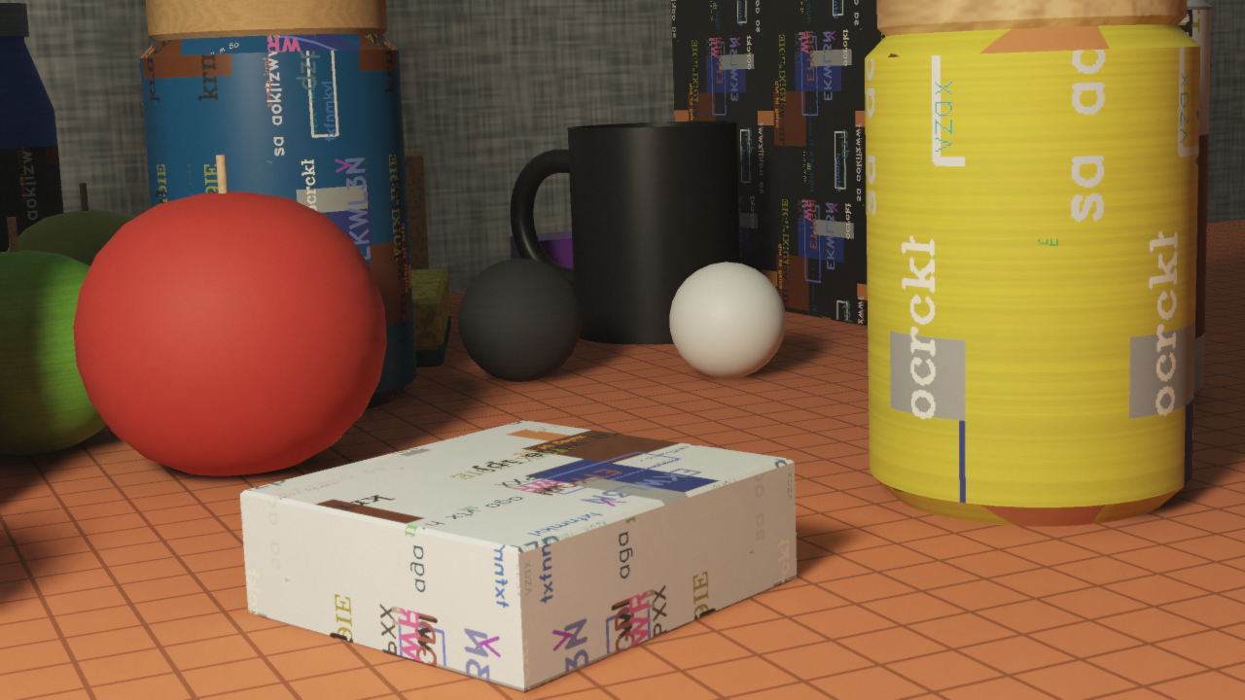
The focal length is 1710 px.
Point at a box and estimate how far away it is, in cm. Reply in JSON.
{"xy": [519, 547], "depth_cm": 29.0}
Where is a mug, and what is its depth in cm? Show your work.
Pixel: (637, 219)
Edge pixels: (622, 123), (627, 344)
Span in the image = √((627 - 622)² + (344 - 123)²) = 221 px
Physical span ≈ 8.6 cm
Distance from the camera = focal length × physical span / span in the image = 1710 × 8.6 / 221 = 66.5 cm
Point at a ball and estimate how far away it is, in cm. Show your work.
Pixel: (519, 320)
Edge pixels: (458, 320), (581, 320)
Span in the image = 581 - 458 = 123 px
Physical span ≈ 4.2 cm
Distance from the camera = focal length × physical span / span in the image = 1710 × 4.2 / 123 = 58.4 cm
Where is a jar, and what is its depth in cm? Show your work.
Pixel: (1032, 257)
Edge pixels: (867, 263), (1195, 263)
Span in the image = 1195 - 867 = 328 px
Physical span ≈ 7.4 cm
Distance from the camera = focal length × physical span / span in the image = 1710 × 7.4 / 328 = 38.6 cm
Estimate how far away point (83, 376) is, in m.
0.451
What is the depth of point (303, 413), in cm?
44.2
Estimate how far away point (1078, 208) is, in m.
0.370
